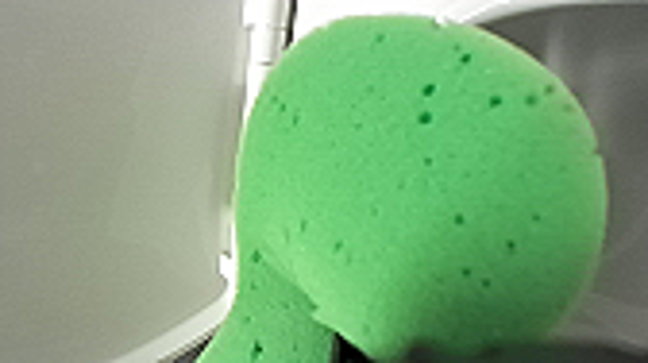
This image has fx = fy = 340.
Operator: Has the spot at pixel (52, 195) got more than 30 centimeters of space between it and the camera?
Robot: No.
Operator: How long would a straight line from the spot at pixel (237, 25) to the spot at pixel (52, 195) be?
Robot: Roughly 15.5 centimeters.
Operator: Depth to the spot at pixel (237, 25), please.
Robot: Somewhere near 22.4 centimeters.
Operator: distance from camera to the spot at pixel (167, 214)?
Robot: About 23.9 centimeters.
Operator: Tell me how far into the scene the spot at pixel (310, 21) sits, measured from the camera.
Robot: Estimated at 20.4 centimeters.
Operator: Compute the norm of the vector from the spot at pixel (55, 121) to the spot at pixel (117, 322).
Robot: Just about 14.6 centimeters.
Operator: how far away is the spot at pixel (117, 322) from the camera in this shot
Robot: It's 24.3 centimeters away.
